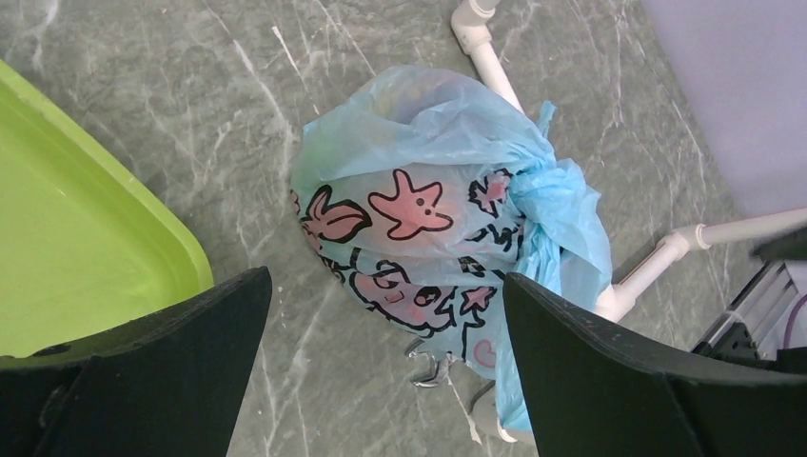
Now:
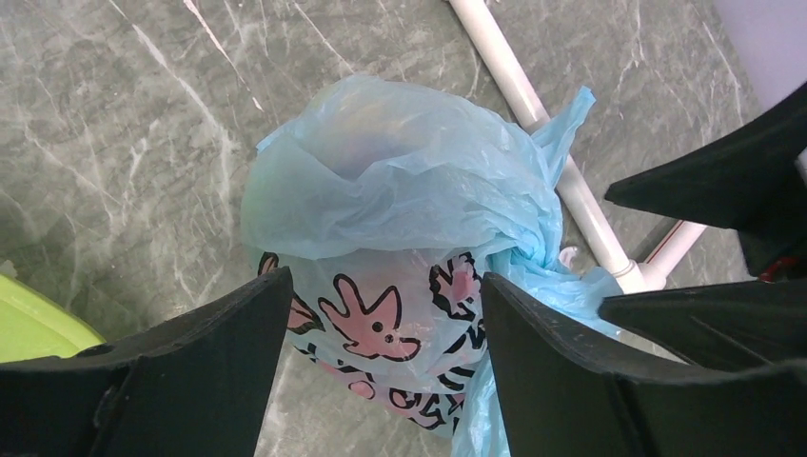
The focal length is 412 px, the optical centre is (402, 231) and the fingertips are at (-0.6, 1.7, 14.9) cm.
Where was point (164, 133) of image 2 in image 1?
[244, 120]
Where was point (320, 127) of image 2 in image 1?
[373, 98]
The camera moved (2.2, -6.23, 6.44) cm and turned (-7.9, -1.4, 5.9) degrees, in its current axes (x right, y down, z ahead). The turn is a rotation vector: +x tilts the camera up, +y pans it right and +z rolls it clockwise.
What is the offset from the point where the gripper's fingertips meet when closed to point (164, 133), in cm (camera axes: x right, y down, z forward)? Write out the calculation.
Match in image 1: (244, 120)
Lens distortion: small
Corrected for the turn = (244, 120) rotated by (7.9, 1.4, -5.9) degrees = (235, 75)
Shift in x = 235 - 164 = 71 px
Pixels from centre = 235 - 402 = -167 px
Depth = (focal length * move right - pixels from centre * move ahead) / shift = (412 * 2.2 - (-167) * 6.44) / 71 = (906.4 - (-1075.48)) / 71 = 1981.88 / 71 = 27.9 cm
Right of the camera ≈ -16.3 cm
Down from the camera ≈ -6.7 cm
Offset = (right, down, depth) - fingertips = (-16.3, -6.7, 27.9) - (-0.6, 1.7, 14.9) = (-15.7, -8.4, 13.0) cm
Is that point where the fingertips would close? no
